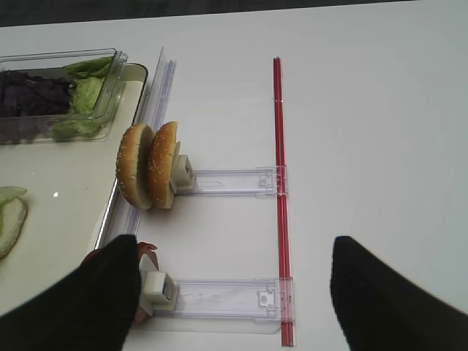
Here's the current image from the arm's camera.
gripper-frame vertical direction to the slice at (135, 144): down
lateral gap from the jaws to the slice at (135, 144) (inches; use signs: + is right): -3.7
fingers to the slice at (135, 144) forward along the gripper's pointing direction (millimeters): 222
